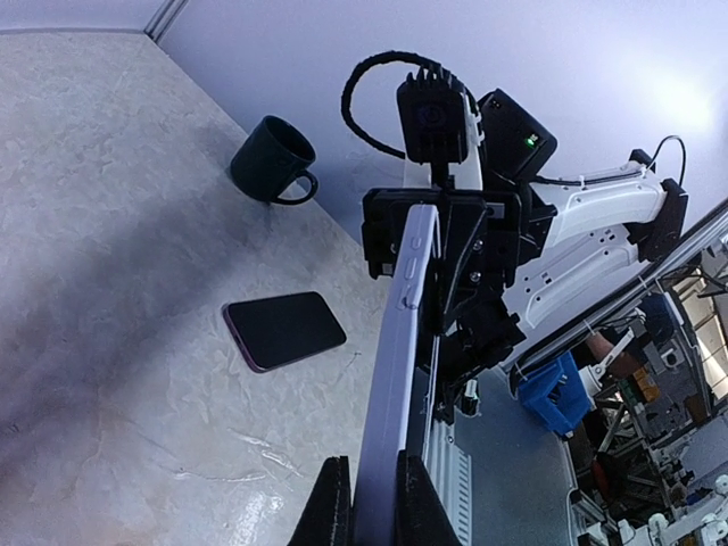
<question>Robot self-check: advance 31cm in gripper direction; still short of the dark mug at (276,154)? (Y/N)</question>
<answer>Y</answer>
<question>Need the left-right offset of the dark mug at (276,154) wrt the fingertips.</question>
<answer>107mm to the left, roughly.</answer>
